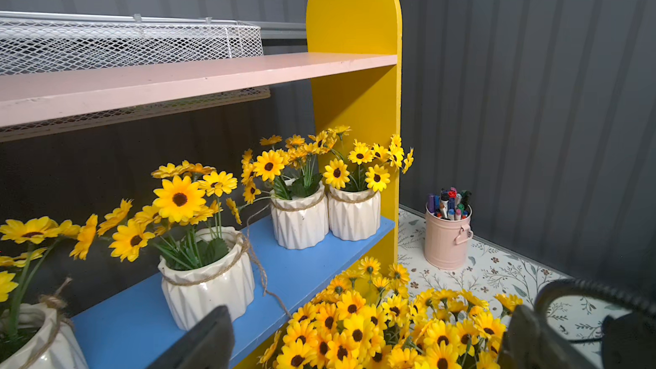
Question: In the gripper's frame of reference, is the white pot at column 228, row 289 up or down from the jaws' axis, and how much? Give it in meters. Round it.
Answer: 0.18 meters down

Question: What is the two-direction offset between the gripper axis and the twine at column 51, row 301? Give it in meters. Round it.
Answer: 0.28 meters left, 0.13 meters down

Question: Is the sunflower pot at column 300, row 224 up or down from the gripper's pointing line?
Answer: down

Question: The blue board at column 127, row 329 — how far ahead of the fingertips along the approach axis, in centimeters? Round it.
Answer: 15 centimeters

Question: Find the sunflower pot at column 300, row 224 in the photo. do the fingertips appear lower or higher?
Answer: lower

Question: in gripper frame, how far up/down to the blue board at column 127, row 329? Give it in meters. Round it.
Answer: 0.22 meters down

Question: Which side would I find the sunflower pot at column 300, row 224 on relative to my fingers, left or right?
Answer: left

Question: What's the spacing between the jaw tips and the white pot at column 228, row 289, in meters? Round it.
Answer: 0.29 meters

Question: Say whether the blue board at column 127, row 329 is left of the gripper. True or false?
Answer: true

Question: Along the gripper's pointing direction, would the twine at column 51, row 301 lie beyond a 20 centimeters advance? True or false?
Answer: false

